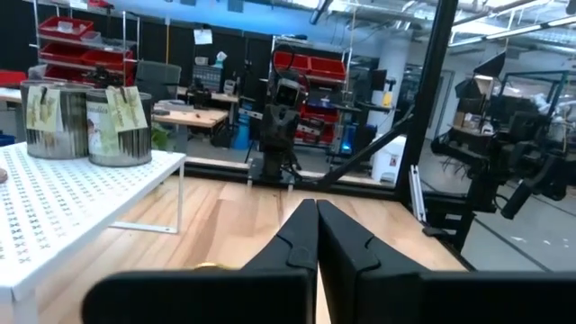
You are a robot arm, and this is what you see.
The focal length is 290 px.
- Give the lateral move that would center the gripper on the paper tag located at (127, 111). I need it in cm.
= left: 21
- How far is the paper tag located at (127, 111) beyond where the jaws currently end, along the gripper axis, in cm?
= 25
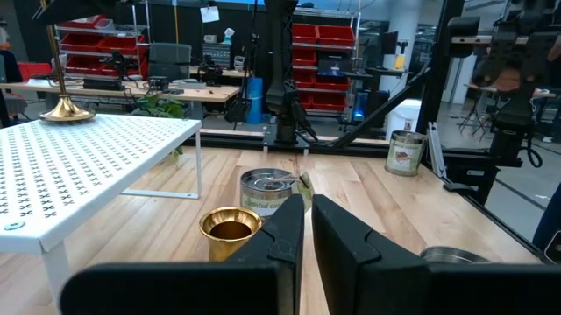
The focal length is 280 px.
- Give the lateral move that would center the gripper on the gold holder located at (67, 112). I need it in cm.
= left: 31
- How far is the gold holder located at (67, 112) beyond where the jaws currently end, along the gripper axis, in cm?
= 29
